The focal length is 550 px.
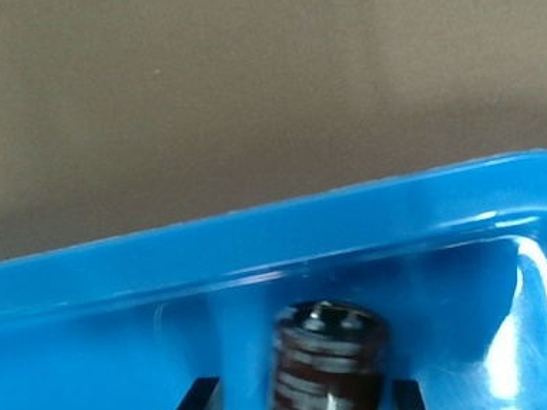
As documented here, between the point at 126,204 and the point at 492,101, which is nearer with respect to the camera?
the point at 492,101

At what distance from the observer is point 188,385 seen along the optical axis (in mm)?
169

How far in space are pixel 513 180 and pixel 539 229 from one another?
0.105 ft

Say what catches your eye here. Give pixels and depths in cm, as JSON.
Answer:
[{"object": "dark brown capacitor", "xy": [328, 406], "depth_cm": 13.2}]

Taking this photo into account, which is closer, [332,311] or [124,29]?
[332,311]

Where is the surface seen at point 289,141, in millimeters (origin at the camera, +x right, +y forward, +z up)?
(5, 154, 17)

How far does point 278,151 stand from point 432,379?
0.078 metres

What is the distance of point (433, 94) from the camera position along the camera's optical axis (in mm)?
143

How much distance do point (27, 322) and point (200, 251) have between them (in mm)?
81

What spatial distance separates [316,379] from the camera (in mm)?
132

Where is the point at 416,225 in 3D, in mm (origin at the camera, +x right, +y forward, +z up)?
(30, 115, -4)

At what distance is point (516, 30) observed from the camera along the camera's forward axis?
5.34 inches

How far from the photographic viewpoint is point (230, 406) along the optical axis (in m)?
0.168

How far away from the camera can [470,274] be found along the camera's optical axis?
0.145m

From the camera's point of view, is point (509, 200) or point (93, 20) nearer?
point (509, 200)

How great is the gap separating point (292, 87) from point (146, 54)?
0.138 ft

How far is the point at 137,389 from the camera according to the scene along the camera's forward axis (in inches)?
6.83

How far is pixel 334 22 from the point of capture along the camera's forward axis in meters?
0.146
